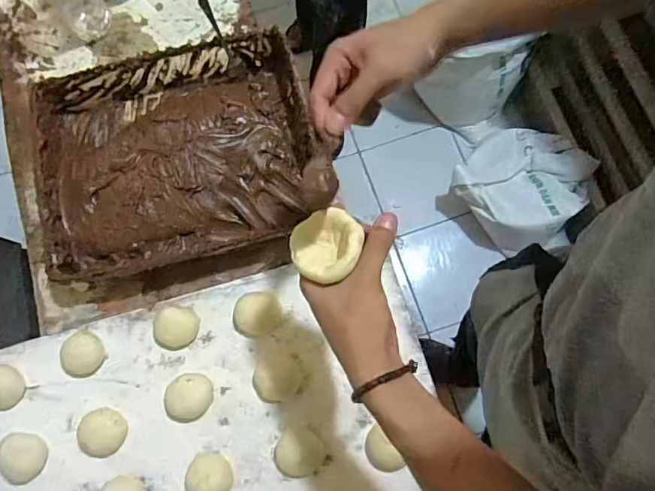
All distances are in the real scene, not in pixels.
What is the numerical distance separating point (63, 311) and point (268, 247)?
29.0 centimetres

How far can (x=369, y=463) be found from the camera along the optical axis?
59.6 centimetres

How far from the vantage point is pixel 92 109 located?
683 mm

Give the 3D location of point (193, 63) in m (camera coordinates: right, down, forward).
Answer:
(-0.191, -0.259, 0.687)

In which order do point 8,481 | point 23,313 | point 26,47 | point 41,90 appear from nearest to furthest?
point 8,481 → point 41,90 → point 26,47 → point 23,313

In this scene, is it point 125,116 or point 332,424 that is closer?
point 332,424

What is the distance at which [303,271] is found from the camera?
1.323ft

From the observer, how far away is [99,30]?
2.441ft

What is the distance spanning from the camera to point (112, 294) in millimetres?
651

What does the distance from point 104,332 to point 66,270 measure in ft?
0.304

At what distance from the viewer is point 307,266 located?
15.83 inches

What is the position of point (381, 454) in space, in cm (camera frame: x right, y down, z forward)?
(6.7, 26.1, 60.1)

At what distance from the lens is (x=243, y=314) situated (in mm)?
623

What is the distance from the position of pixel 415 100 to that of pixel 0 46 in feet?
2.318

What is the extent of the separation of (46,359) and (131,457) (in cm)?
17.1

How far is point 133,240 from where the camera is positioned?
65.6 centimetres

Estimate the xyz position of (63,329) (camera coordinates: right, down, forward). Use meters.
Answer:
(-0.355, 0.113, 0.649)

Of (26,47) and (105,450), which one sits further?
(26,47)

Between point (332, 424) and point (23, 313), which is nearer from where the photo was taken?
point (332, 424)

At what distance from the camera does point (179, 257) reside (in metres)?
0.657

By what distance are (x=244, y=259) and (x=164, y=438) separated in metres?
0.244

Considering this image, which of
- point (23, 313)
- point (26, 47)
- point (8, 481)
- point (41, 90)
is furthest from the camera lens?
point (23, 313)

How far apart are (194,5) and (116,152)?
0.262 m
